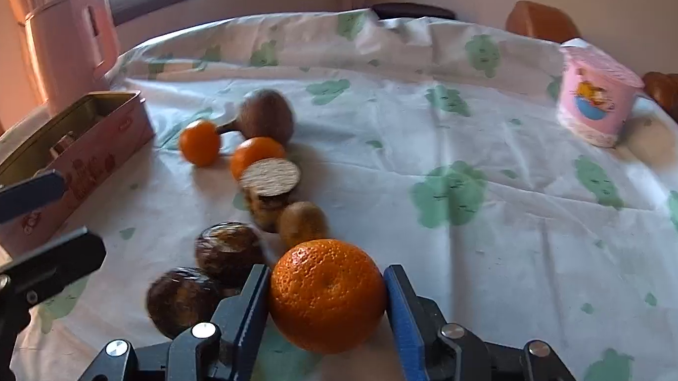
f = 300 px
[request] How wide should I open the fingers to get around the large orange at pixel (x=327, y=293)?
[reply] ~4.2 cm
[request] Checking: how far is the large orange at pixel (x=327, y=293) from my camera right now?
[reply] ~9.9 cm
